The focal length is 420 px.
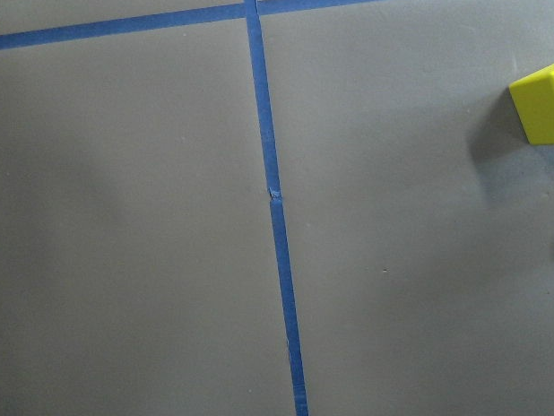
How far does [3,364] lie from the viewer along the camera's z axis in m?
0.33

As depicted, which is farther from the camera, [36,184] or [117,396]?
[117,396]

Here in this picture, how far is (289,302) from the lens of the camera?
12.89 inches

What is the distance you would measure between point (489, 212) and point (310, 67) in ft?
0.58

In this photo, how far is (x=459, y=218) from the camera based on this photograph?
321 millimetres

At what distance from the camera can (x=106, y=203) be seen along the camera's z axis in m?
0.32

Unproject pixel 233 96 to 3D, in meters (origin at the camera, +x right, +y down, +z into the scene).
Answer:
(-0.032, -0.082, 0.307)

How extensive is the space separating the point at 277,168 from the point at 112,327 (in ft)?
0.59

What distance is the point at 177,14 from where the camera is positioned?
29.9cm

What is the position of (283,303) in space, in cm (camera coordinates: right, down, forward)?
(0.5, 7.5, 32.7)

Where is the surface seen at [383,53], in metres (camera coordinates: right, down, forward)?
(0.077, -0.113, 0.304)

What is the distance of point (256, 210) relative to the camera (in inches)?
12.51

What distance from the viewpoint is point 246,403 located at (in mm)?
337

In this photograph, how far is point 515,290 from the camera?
0.33 metres

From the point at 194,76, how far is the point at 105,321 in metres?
0.20

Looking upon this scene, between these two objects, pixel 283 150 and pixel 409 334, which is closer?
pixel 283 150

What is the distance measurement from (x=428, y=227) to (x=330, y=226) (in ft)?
0.25

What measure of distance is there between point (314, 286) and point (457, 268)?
4.46 inches

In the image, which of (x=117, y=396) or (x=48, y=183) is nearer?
(x=48, y=183)

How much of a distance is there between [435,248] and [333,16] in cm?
19.0

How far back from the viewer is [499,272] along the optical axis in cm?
32.7
